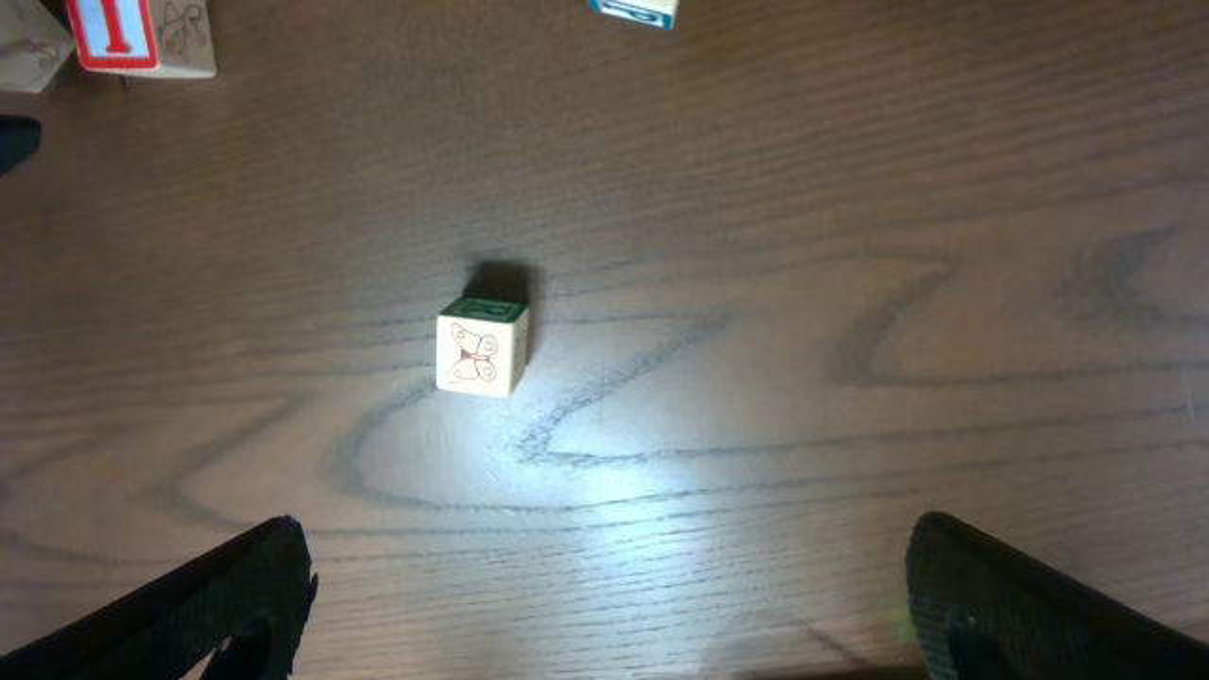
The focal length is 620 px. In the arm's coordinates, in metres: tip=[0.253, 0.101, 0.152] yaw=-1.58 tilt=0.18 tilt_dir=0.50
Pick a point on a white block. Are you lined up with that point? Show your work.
White block: pixel (34, 38)
Going straight down, the gripper lands at: (635, 313)
Gap right in the image: about -0.235 m
Gap up in the image: about 0.107 m
Image right, in the arm's axes = (cos(yaw), sin(yaw)) = (cos(-1.58), sin(-1.58)) = (-0.009, -1.000)
Image up, in the arm's axes = (-sin(yaw), cos(yaw)) = (1.000, -0.009)
Move = gap right * image right + gap up * image up = -0.235 * (-0.009, -1.000) + 0.107 * (1.000, -0.009) = (0.109, 0.234) m
Goal = tip + move = (0.253, 0.101) + (0.109, 0.234) = (0.362, 0.335) m
Distance to move = sqrt(0.109^2 + 0.234^2) = 0.258 m
Lined up (within 0.02 m)? 0.258 >= 0.02, so no
